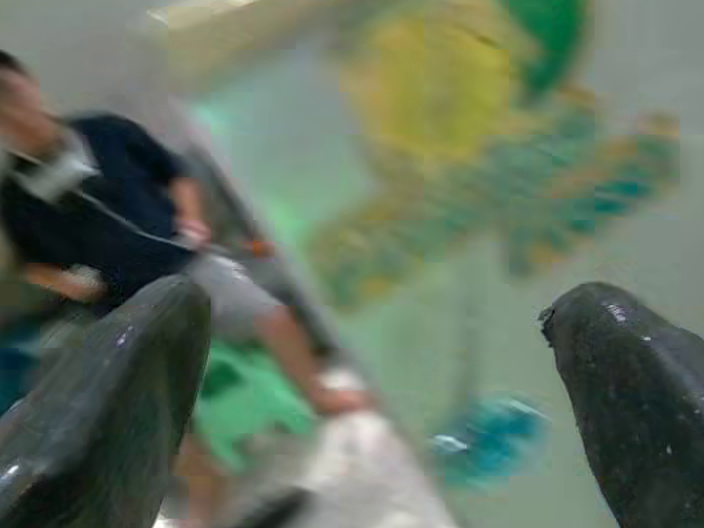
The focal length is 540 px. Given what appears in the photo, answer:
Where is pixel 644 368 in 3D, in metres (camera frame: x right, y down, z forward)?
(0.040, 0.014, 0.073)

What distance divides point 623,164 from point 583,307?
10.81 inches

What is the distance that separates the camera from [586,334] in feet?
0.289

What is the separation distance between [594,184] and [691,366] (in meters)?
0.287

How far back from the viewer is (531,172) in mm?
324

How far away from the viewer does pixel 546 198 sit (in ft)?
1.083

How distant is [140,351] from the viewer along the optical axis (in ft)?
0.238

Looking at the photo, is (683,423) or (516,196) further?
(516,196)

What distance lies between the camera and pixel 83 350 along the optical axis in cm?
6.4

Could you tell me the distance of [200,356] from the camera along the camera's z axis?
0.323 feet

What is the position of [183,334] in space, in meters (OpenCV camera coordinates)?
(-0.028, 0.012, 0.088)

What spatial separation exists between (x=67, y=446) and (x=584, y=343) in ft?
0.249

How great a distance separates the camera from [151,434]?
73mm

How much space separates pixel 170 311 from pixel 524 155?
0.279 m

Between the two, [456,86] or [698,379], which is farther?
[456,86]

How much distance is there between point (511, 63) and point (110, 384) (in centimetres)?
29.1

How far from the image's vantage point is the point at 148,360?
7.4 centimetres

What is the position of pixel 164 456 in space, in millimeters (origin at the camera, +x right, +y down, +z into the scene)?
(-27, 28, 77)

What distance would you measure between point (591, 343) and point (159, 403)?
6.7 centimetres

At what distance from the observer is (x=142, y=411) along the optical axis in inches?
2.79
